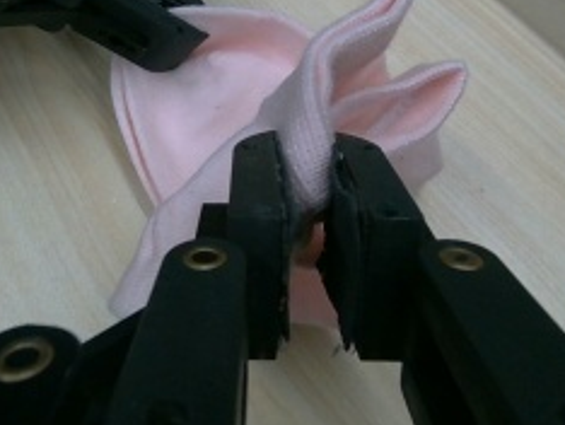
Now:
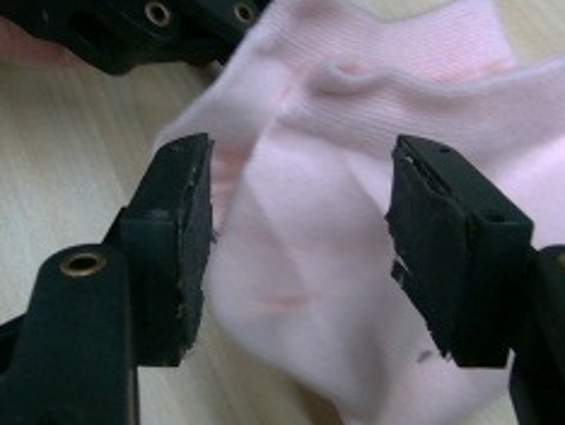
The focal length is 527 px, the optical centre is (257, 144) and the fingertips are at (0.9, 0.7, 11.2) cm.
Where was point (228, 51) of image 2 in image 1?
[77, 18]
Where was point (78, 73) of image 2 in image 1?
out of view
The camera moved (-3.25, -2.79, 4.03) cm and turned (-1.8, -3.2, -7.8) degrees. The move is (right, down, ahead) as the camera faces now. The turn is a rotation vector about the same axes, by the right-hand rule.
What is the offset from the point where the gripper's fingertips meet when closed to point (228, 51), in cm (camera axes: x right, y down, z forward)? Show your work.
Same point in image 1: (77, 18)
Lens distortion: small
With the camera's turn undone = (77, 18) rotated by (1.8, 3.2, 7.8) degrees = (127, -19)
Parallax in x = 127 - 228 = -101 px
Pixels from centre = 127 - 257 = -130 px
Depth = (focal length × move right - pixels from centre × move ahead) / parallax = (527 × (-3.25) - (-130) × 4.03) / (-101) = (-1712.75 - (-523.9)) / (-101) = -1188.85 / (-101) = 11.8 cm
Right of the camera = (x - centre x) × depth / focal length = (228 - 257) × 11.8 / 527 = -0.6 cm
Down from the camera = (y - centre y) × depth / focal length = (51 - 144) × 11.8 / 527 = -2.1 cm
Offset = (right, down, depth) - fingertips = (-0.6, -2.1, 11.8) - (0.9, 0.7, 11.2) = (-1.5, -2.8, 0.6) cm
Between the fingers? no
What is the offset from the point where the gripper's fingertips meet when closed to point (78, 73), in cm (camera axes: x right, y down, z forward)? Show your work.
Same point in image 1: out of view, so can't triangulate
Estimated depth ≈ 16.6 cm
Right of the camera = (x - centre x) × depth / focal length = (78 - 257) × 16.6 / 527 = -5.6 cm
Down from the camera = (y - centre y) × depth / focal length = (73 - 144) × 16.6 / 527 = -2.2 cm
Offset = (right, down, depth) - fingertips = (-5.6, -2.2, 16.6) - (0.9, 0.7, 11.2) = (-6.5, -2.9, 5.4) cm
Between the fingers? no
